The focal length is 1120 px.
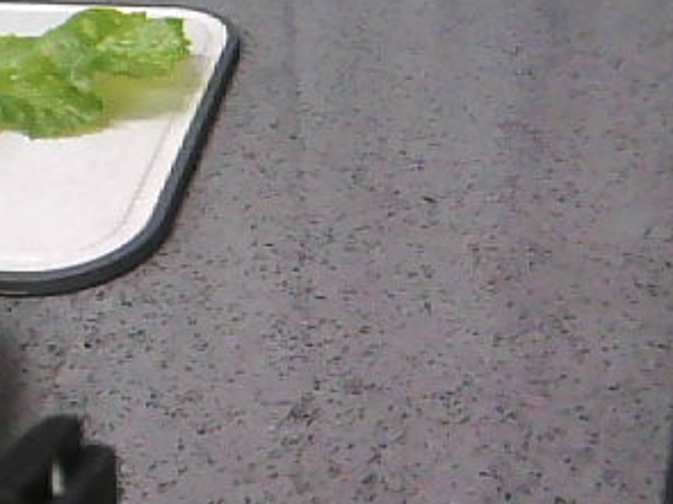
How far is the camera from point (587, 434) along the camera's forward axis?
14.15 inches

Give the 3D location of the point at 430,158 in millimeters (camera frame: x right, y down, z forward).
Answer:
(42, -42, 496)

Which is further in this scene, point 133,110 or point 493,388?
point 133,110

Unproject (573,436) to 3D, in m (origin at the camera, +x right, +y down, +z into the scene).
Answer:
(0.075, 0.058, 0.360)

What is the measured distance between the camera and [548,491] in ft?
1.121

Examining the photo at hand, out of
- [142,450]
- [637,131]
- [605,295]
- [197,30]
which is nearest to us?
[142,450]

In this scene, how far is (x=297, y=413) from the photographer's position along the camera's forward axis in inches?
14.57

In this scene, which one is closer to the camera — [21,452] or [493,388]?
[21,452]

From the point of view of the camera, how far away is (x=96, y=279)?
1.395ft

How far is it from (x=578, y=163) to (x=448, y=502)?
203mm

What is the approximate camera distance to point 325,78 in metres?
0.561

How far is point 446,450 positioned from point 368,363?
47 mm

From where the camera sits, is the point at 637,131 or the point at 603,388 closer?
the point at 603,388

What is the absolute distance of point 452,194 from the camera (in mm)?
472

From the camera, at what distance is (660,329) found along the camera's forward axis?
0.400m

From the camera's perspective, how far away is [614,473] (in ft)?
1.138

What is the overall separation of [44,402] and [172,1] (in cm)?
32.8

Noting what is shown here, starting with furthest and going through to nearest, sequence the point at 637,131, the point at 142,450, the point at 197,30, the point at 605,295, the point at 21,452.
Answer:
the point at 197,30, the point at 637,131, the point at 605,295, the point at 142,450, the point at 21,452

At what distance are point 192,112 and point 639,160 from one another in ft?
0.671

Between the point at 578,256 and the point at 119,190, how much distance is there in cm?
18.9

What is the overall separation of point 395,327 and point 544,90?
0.637ft

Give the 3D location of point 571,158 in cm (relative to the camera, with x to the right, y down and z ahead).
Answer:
(10.4, -4.1, 49.4)

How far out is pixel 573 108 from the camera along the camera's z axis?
1.737 ft
